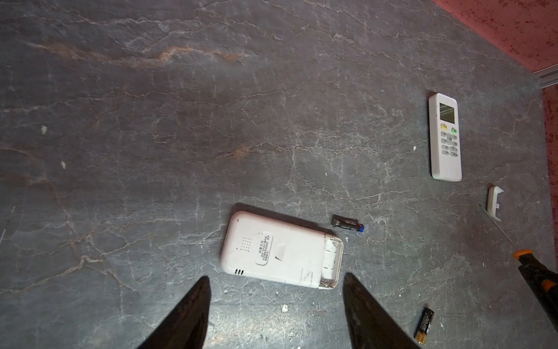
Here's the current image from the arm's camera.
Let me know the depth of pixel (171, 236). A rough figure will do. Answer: 0.18 m
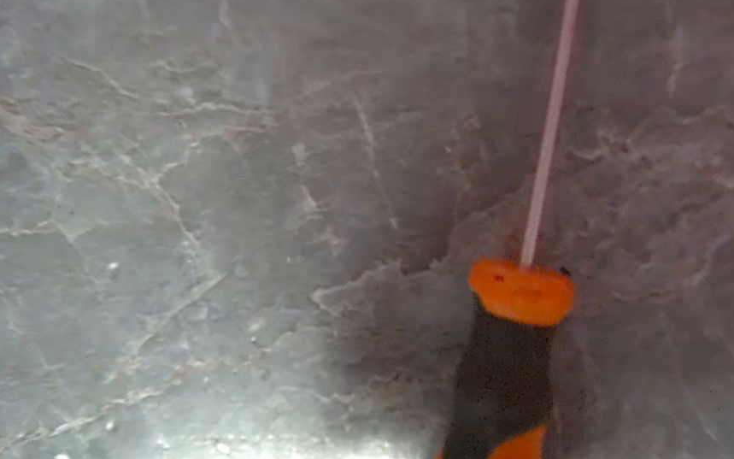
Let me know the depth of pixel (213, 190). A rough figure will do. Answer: 0.13 m
